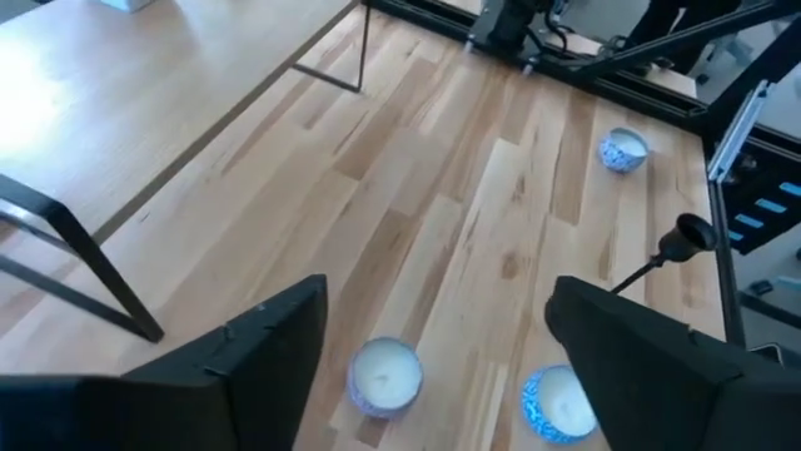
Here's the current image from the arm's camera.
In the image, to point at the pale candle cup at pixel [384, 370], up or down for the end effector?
down
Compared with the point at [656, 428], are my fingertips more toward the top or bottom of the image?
top
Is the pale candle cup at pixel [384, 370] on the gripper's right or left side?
left
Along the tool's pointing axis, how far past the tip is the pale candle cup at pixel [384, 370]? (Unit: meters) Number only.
0.180
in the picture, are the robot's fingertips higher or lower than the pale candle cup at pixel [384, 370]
higher
